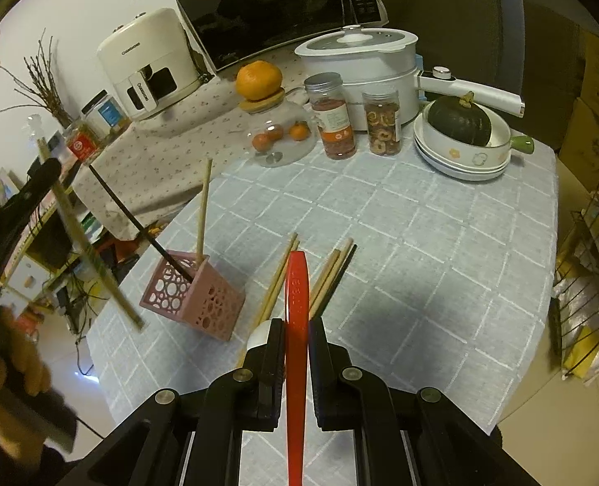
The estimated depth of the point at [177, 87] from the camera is 519 millimeters.
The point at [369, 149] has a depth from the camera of 427 millimeters.
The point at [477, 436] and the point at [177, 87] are 758 millimeters apart.
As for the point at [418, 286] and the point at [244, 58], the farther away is the point at [244, 58].
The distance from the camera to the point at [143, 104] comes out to 466 millimeters.
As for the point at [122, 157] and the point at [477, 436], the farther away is the point at [122, 157].
